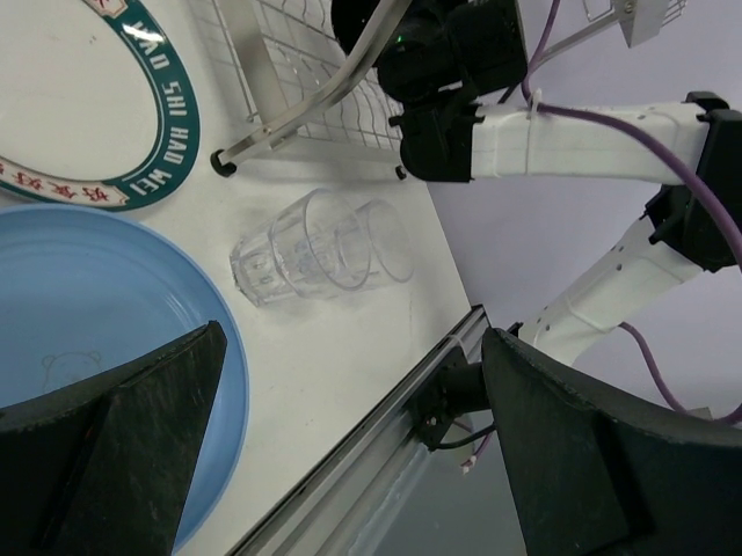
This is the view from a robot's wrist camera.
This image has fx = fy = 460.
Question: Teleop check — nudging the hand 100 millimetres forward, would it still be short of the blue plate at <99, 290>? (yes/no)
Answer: No

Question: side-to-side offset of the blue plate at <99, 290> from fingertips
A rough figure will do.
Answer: Left: 157 millimetres

